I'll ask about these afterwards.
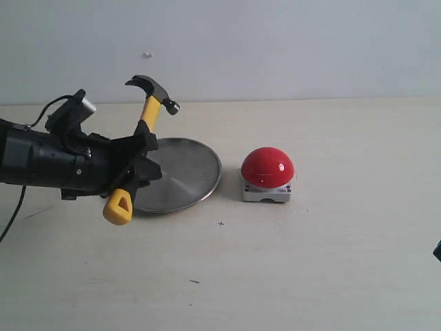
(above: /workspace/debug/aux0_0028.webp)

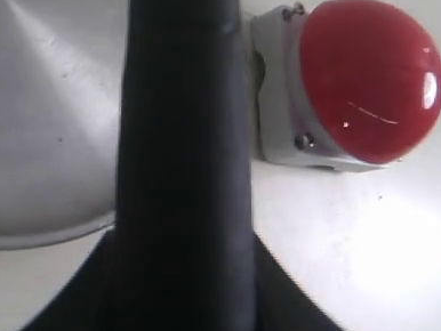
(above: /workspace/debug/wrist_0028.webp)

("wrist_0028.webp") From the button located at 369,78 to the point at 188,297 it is 22.1cm.
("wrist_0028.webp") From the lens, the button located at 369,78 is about 27.2cm away.
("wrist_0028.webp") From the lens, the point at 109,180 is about 22.8cm away.
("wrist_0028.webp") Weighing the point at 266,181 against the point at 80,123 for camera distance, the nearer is the point at 80,123.
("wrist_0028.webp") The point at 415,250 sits 38.8cm from the camera.
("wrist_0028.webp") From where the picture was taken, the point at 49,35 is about 22.6cm away.
